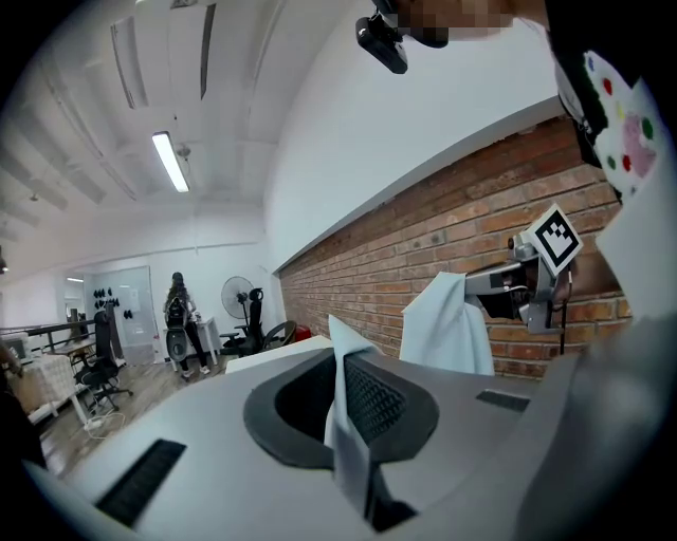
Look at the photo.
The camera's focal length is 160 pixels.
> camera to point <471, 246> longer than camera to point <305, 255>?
No
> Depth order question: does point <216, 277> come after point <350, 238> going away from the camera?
Yes
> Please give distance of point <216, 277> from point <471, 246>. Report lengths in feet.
About 11.9 ft
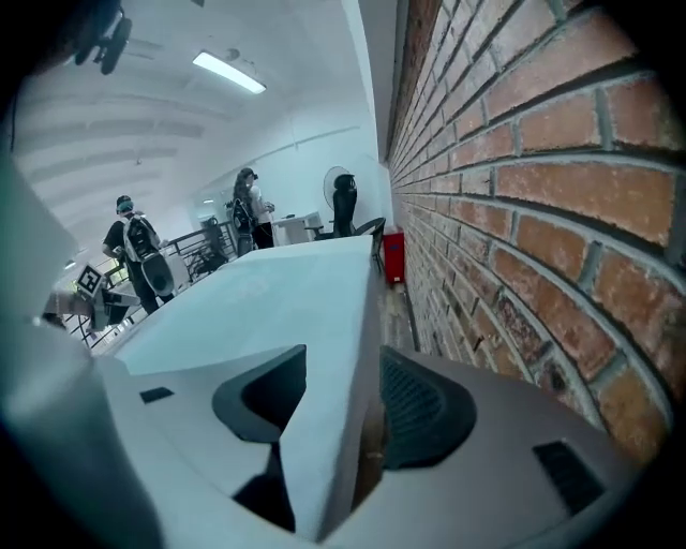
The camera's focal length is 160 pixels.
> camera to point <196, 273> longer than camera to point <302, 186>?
No
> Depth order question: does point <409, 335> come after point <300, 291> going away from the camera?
Yes
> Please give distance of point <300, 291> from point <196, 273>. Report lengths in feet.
About 9.9 ft
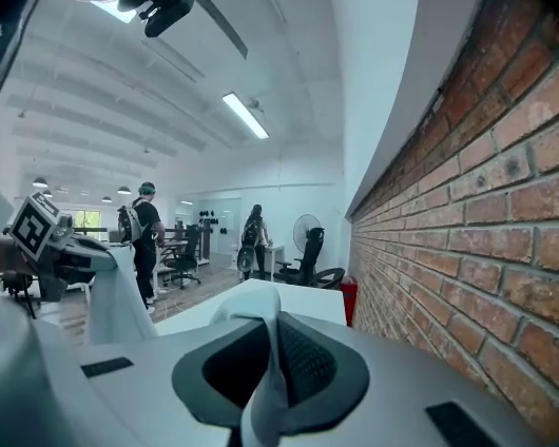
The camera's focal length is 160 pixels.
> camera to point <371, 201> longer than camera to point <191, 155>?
No
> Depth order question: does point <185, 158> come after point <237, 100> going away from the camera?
Yes
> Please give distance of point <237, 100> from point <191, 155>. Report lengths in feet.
About 12.4 ft
